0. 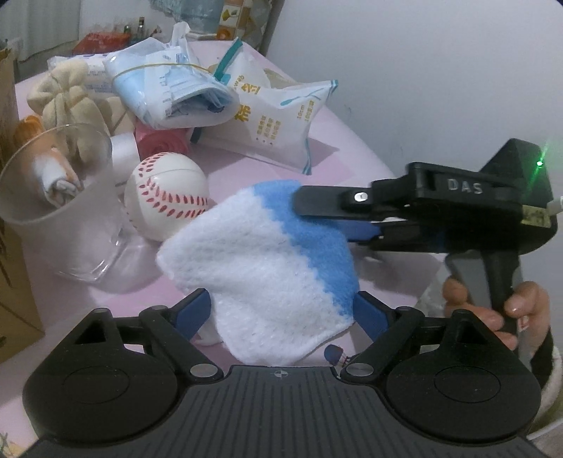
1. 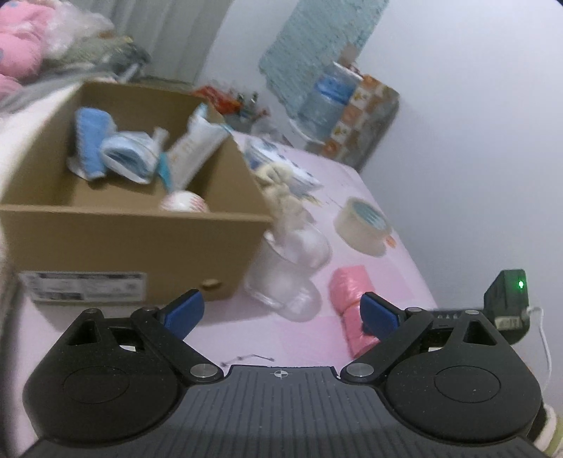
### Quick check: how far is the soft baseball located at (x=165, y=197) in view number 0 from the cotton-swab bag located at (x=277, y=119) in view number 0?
13.3 centimetres

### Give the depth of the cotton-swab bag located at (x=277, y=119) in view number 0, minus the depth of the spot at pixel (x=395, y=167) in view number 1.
-86.7 centimetres

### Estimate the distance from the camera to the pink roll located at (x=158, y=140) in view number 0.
18.5 centimetres

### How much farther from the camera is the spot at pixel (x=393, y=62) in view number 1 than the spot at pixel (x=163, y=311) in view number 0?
96.9 centimetres

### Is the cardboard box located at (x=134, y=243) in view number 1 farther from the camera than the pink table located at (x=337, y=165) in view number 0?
No

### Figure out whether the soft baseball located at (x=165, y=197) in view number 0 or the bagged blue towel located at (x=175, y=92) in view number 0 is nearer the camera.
The soft baseball

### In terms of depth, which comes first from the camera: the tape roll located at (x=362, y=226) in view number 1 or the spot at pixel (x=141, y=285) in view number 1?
The spot at pixel (x=141, y=285) in view number 1

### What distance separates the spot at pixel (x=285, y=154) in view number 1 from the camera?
61.7 centimetres

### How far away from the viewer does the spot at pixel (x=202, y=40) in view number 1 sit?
213.5 centimetres

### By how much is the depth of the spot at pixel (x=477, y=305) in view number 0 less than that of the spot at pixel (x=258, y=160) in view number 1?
24.3 centimetres

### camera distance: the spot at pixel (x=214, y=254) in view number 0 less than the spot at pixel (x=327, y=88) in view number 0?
Yes

